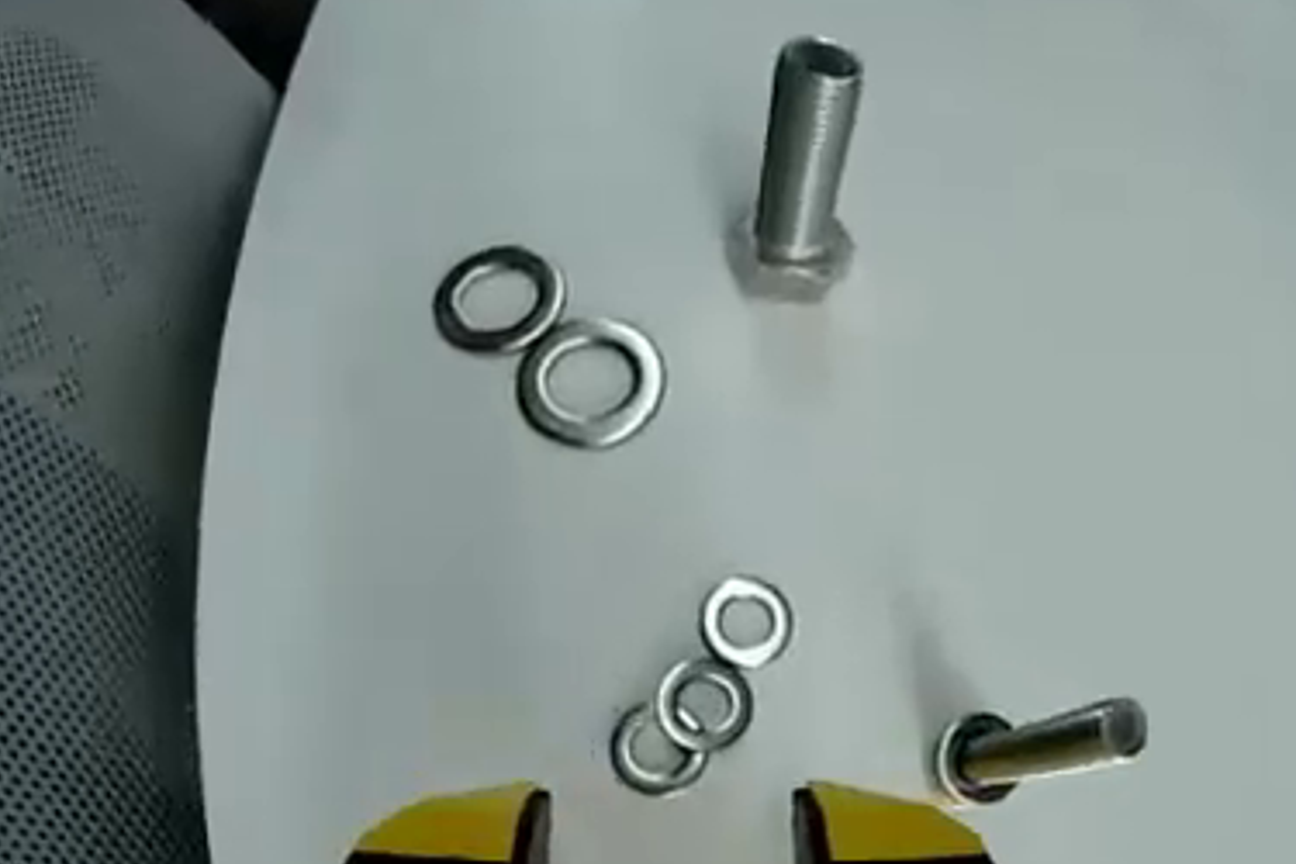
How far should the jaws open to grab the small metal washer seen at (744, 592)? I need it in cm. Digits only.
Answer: 1.9
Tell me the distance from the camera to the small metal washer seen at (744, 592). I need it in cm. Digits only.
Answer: 15.5
